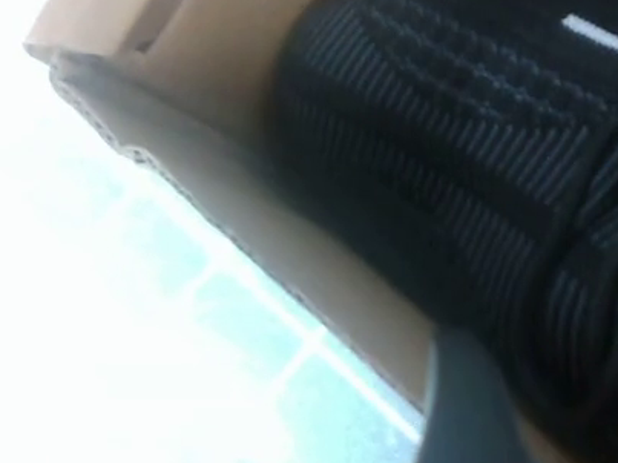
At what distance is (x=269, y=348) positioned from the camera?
31.3 centimetres

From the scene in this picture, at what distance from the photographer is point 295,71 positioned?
9.09 inches

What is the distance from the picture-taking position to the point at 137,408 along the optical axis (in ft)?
1.10

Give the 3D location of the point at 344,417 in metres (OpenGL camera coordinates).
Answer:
(0.011, -0.059, -0.296)

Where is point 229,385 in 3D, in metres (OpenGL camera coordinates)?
(-0.027, -0.053, -0.318)

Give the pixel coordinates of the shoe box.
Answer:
(275, 235)

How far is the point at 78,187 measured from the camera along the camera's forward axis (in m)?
0.37

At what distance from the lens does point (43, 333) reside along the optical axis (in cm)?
36.3

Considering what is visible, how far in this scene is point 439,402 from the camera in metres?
0.09

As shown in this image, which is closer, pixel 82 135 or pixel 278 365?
pixel 278 365

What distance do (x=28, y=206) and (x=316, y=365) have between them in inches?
5.89

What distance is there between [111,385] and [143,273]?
0.04 meters

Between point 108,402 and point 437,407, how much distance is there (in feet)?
0.88

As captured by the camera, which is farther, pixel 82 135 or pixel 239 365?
pixel 82 135

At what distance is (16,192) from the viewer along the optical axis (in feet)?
1.26

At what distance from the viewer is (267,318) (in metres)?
0.32
